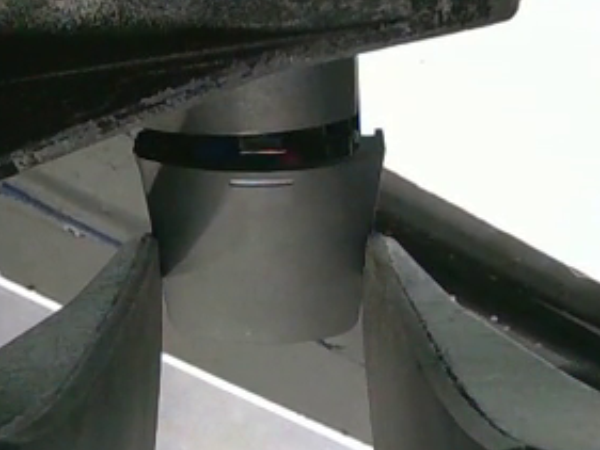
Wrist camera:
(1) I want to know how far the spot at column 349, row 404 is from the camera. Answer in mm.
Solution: ~408mm
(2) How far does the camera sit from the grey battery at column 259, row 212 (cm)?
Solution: ~14cm
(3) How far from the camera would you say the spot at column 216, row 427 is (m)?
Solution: ~0.45m
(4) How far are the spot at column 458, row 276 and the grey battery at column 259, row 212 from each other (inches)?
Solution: ~9in
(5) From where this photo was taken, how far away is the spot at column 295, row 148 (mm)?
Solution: ~133mm
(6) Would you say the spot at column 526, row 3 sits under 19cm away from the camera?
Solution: no
